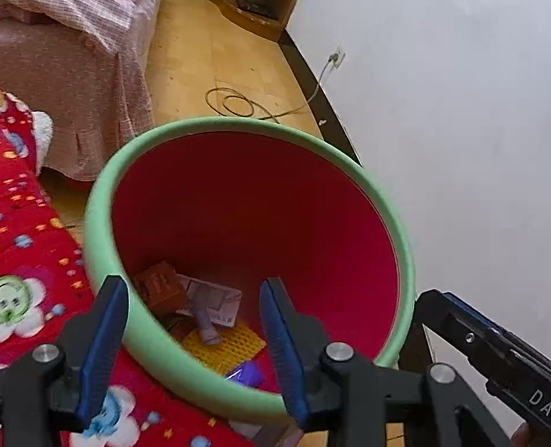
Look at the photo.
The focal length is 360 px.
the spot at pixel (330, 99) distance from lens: 1.579 m.
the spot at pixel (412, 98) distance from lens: 1.103 m.
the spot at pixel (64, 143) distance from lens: 0.645 m.
